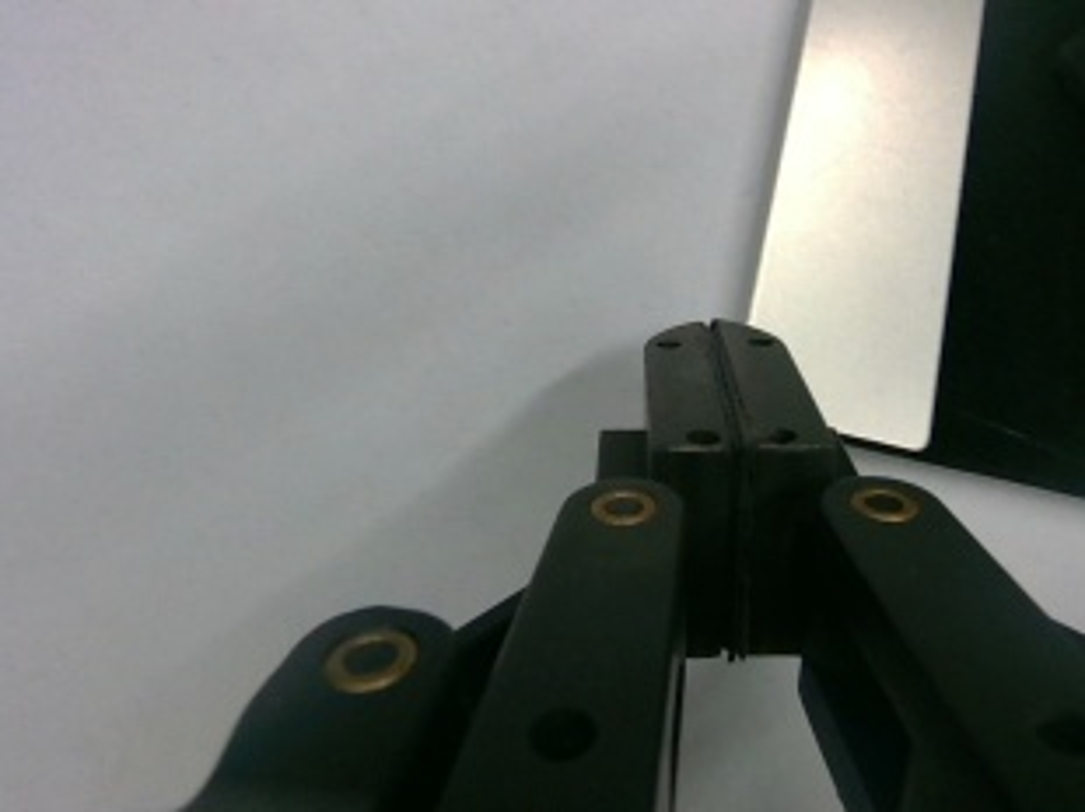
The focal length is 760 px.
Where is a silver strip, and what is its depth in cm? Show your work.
Pixel: (866, 211)
Opposite edges: (770, 203), (954, 226)
Size in the image = √((954 − 770)² + (226 − 203)²) = 185 px
True size ≈ 3.1 cm
Depth = focal length × true size / size in the image = 760 × 3.1 / 185 = 12.7 cm
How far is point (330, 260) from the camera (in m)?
0.111
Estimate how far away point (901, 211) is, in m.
0.123
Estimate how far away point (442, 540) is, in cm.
10.3
